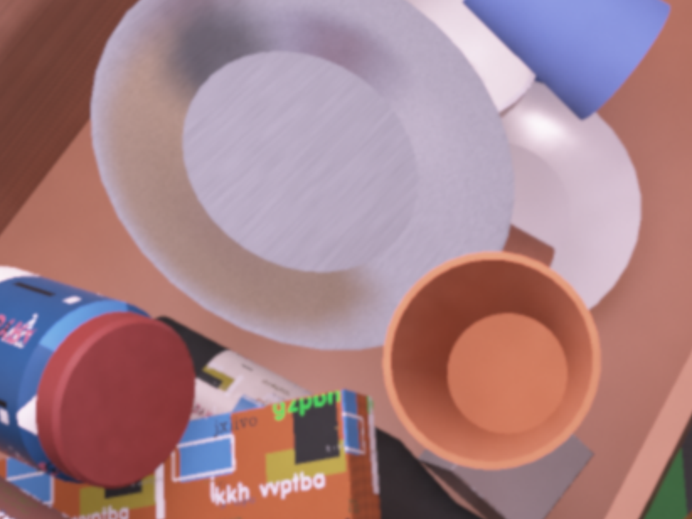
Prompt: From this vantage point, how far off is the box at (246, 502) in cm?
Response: 52.8

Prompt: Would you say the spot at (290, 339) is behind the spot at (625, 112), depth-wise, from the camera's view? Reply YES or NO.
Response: NO.

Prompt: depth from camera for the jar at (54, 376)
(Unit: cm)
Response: 49.9

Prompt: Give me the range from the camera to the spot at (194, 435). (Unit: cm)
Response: 55.0

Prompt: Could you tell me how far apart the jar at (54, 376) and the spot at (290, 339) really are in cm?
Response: 10.5

